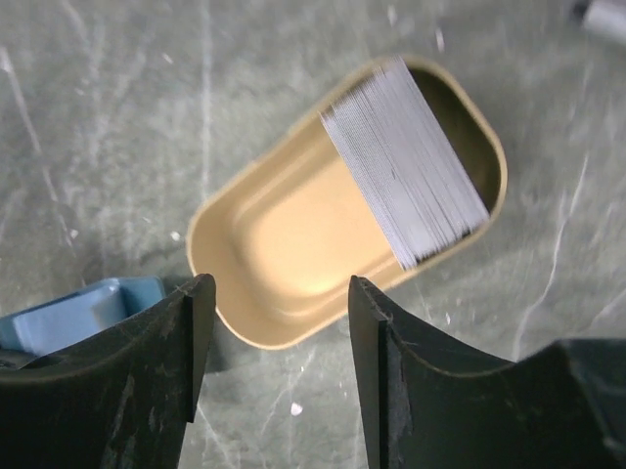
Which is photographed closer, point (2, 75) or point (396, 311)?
point (396, 311)

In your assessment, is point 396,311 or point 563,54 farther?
point 563,54

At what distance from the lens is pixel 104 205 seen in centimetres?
34.9

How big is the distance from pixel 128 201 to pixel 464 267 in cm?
25.7

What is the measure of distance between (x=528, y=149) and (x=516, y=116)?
0.063ft

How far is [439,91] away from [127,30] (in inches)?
9.21

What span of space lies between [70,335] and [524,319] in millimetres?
303

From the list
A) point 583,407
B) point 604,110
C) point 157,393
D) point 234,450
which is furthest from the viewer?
point 234,450

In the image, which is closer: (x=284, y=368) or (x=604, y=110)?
(x=604, y=110)

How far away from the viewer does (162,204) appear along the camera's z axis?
1.072 ft

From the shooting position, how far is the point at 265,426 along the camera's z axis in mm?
329

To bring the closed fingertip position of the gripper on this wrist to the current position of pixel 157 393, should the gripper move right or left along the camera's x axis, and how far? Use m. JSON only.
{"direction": "left", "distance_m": 0.021}

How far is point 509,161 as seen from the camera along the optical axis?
23.7cm

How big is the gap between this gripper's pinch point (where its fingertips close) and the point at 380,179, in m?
0.084

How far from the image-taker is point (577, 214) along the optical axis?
0.230 meters

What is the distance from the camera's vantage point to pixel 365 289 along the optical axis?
0.124 meters

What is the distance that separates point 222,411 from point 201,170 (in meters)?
0.194

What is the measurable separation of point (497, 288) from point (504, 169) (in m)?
0.082

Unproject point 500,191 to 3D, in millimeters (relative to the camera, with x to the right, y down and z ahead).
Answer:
(88, -20, 202)

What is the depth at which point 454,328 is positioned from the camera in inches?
10.39

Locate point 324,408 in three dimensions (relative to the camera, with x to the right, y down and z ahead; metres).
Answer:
(0.008, 0.126, 0.307)

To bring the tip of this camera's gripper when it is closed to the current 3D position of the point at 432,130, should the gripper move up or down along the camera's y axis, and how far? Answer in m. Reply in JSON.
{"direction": "up", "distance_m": 0.065}

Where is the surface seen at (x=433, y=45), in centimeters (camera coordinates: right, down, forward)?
(6.8, -10.7, 24.0)

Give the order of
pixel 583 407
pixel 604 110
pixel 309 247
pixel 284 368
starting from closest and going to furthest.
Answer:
pixel 583 407
pixel 604 110
pixel 309 247
pixel 284 368

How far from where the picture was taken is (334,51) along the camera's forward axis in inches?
10.23

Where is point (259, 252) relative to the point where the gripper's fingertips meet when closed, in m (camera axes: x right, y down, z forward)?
(-0.027, -0.005, 0.154)

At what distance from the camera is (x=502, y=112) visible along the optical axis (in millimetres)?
234
